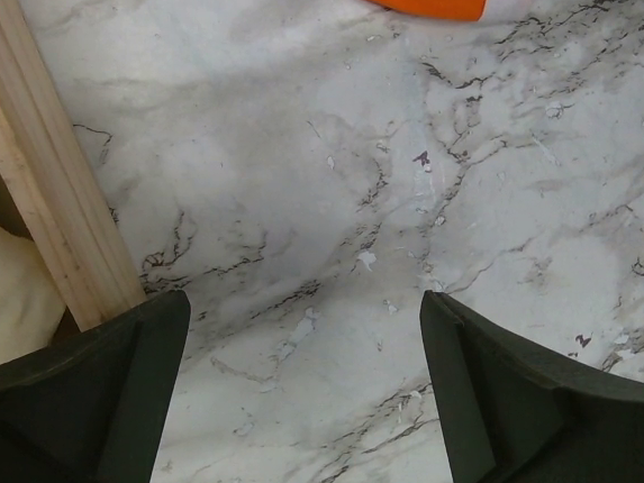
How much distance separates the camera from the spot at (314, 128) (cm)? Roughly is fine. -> 17 centimeters from the camera.
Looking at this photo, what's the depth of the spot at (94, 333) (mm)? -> The spot at (94, 333) sits about 102 millimeters away.
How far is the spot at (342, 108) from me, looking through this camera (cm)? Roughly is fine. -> The spot at (342, 108) sits about 17 centimeters away.
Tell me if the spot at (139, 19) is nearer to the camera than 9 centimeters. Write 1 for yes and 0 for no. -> 0
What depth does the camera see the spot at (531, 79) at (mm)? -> It's roughly 180 millimeters from the lens.
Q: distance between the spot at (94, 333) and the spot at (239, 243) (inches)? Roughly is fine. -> 3 inches or so.
